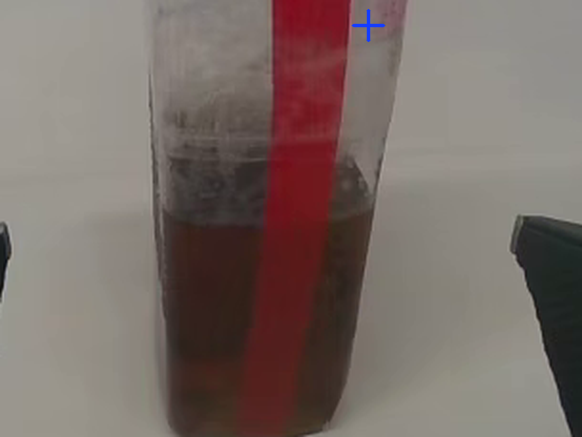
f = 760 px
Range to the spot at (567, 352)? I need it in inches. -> 3.7 in
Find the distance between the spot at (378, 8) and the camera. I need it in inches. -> 4.9 in
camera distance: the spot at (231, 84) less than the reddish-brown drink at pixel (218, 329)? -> yes
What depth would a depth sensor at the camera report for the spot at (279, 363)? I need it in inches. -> 6.4 in
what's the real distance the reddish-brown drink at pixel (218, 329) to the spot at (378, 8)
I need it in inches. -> 2.8 in
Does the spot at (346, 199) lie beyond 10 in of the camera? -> no
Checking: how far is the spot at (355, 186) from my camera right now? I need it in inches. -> 5.6 in
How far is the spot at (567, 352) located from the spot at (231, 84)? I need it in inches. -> 2.6 in
